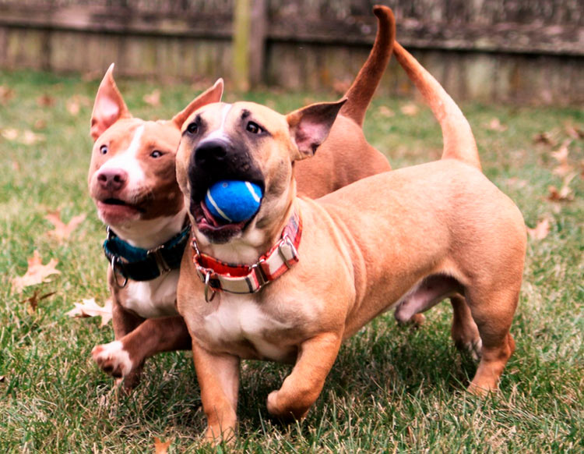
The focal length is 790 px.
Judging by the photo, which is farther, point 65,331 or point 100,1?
point 100,1

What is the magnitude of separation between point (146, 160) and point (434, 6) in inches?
285

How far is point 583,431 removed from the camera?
100 inches

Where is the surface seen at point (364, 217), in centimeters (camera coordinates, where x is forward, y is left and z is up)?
(298, -28, 4)

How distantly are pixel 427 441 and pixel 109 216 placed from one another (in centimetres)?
128

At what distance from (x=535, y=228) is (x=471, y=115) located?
3.88 meters

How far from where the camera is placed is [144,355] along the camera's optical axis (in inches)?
108

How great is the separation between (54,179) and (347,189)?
324 cm

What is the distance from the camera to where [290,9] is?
31.3ft

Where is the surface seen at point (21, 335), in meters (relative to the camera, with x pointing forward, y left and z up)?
(3.33, 1.15, -0.46)

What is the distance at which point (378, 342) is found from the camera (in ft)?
11.4

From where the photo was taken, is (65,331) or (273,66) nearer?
(65,331)

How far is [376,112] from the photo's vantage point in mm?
8703

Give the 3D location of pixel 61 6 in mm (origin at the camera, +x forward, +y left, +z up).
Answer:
(10344, 3031, 2898)

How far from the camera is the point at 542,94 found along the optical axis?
9.29 m

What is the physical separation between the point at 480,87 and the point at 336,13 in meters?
1.95

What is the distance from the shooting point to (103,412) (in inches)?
108

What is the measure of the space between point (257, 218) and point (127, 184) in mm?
501

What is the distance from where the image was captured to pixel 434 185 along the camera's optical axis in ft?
10.2

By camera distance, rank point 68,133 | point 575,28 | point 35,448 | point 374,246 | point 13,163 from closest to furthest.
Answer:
point 35,448 → point 374,246 → point 13,163 → point 68,133 → point 575,28

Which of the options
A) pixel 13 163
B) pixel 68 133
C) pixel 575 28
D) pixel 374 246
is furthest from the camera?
pixel 575 28

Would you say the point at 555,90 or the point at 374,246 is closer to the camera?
the point at 374,246

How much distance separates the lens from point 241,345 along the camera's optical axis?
2.63 meters
